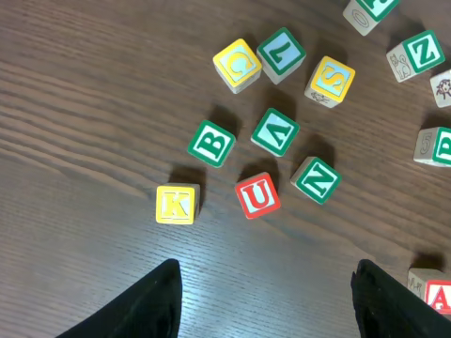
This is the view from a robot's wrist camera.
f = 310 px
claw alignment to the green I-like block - 13 mm right / 48 mm up
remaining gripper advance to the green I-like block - 192 mm
